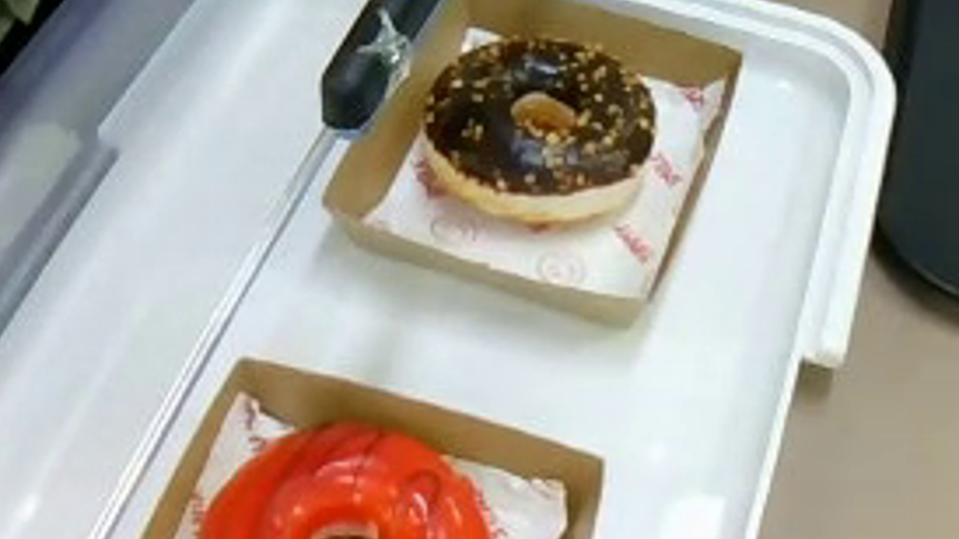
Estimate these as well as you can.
Input: In a horizontally mirrored copy of this shot, the red-iced donut at [337, 481] sits on which side of the chocolate donut at [540, 131], left or right?
Output: right
Input: If the picture loses rows of pixels from its bottom, does the chocolate donut at [540, 131] outlast the red-iced donut at [337, 481]?
Output: yes
Input: Cropping steadily from the left border, which object starts losing pixels first: the chocolate donut at [540, 131] or the red-iced donut at [337, 481]?
Output: the red-iced donut
